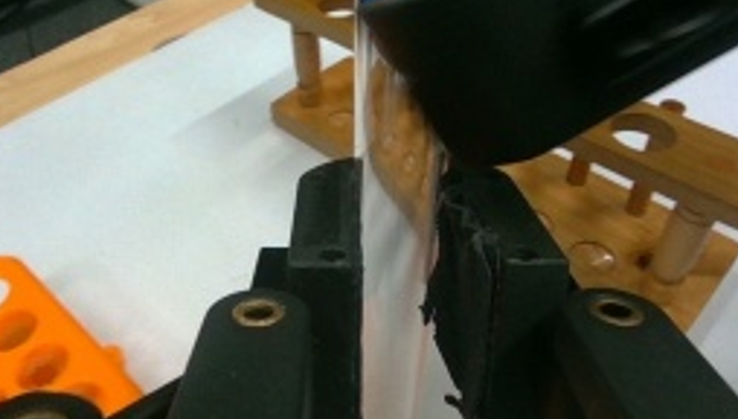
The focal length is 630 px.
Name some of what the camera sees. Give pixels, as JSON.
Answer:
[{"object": "clear tube", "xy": [390, 280]}]

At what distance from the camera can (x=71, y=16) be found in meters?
1.748

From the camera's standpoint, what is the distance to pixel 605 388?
0.062 m

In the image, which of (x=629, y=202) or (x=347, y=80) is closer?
(x=629, y=202)

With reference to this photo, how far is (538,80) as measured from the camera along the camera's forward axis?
0.065m

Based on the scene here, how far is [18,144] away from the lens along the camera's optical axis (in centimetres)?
36.8

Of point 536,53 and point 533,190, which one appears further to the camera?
point 533,190

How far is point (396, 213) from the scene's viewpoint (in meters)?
0.082

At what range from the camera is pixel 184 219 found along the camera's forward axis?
1.058 ft

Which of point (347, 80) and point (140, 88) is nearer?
point (347, 80)

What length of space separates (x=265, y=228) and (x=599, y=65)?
264mm

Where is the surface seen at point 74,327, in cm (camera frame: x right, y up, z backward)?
(-10.5, -4.2, -22.0)

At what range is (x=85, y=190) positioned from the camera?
339 mm

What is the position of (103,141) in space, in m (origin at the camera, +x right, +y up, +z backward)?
(-0.159, 0.041, -0.368)

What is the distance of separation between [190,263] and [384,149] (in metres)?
0.245

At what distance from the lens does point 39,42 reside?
65.08 inches

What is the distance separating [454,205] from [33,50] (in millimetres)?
1831

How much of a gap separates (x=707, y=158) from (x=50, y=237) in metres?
0.296
